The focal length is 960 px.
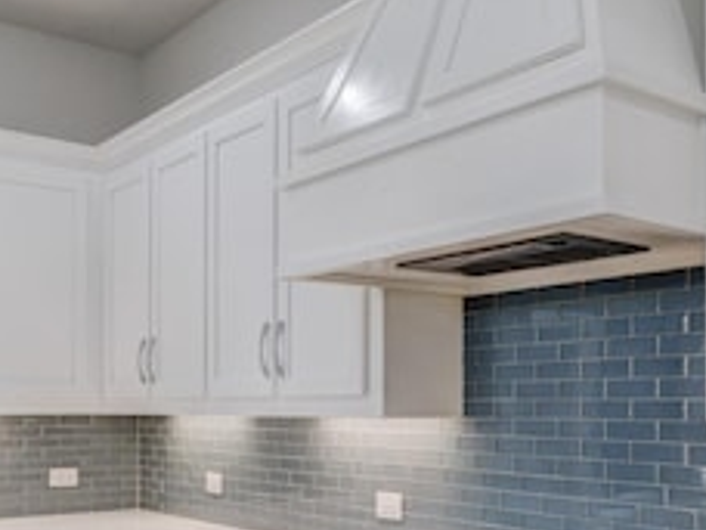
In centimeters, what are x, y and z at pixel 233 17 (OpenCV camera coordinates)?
(-48, -99, 410)

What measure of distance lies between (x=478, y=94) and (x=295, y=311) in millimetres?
1141

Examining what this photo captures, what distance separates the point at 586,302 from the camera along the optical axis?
8.04ft

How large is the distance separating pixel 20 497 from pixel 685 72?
331 cm

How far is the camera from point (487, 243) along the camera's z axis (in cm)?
201

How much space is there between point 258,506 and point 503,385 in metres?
1.35

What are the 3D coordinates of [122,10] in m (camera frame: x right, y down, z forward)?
(-0.98, -1.06, 4.29)

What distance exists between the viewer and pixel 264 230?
307 centimetres

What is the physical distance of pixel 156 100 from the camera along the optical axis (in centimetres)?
464

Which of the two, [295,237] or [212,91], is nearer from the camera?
[295,237]

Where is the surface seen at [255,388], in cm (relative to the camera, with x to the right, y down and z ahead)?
(-31, 41, 305)

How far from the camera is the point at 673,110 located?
1806 millimetres

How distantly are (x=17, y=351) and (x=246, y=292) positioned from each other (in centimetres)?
124

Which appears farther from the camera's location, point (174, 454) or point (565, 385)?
point (174, 454)

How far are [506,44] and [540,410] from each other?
1038 mm

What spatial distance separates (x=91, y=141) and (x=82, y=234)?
0.70 meters

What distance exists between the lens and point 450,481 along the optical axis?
280 cm

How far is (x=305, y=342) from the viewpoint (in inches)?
113

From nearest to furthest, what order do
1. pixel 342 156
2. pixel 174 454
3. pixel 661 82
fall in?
1. pixel 661 82
2. pixel 342 156
3. pixel 174 454

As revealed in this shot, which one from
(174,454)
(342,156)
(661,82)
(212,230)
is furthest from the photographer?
(174,454)

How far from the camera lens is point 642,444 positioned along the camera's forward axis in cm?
226

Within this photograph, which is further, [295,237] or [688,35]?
[295,237]

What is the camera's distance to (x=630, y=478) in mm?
2274
